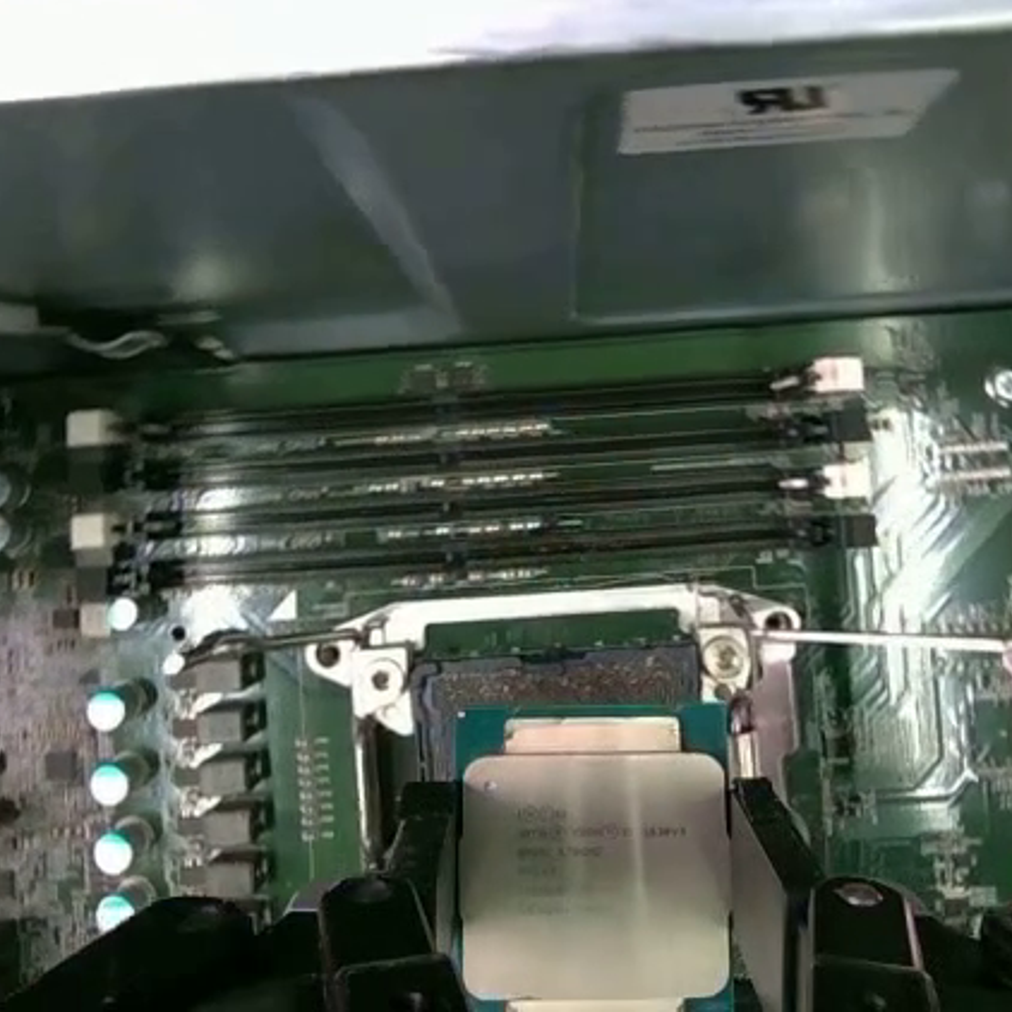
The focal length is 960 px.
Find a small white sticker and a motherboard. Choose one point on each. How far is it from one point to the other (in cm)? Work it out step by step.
Small white sticker: pixel (864, 106), depth ~ 9.1 cm
Motherboard: pixel (135, 639), depth ~ 20.1 cm
Offset in the image plane ~ 13.8 cm
Depth offset = 20.1 - 9.1 = 11.0 cm
Straight-line distance = sqrt(offset in the image plane**2 + depth offset**2) = sqrt(13.8**2 + 11.0**2) = 17.6 cm
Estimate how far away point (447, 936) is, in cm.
13.1
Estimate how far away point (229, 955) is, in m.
0.099
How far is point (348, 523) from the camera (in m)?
0.200
